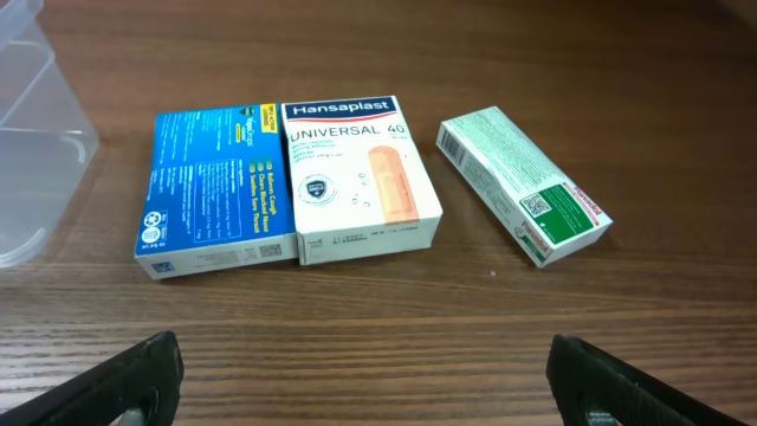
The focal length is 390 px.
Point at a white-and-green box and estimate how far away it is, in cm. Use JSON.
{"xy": [519, 184], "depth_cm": 24.3}
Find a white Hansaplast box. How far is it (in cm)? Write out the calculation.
Pixel: (354, 178)
Edges: (291, 184), (424, 169)
Apparent span = sqrt((424 - 291)**2 + (184 - 169)**2) = 134 px
Real span ~ 7.7 cm
Depth = focal length * real span / apparent span = 390 * 7.7 / 134 = 22.4 cm
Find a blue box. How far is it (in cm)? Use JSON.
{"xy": [213, 194], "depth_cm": 21.4}
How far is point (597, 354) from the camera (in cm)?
7.9
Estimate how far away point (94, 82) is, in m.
0.310
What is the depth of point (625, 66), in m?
0.400
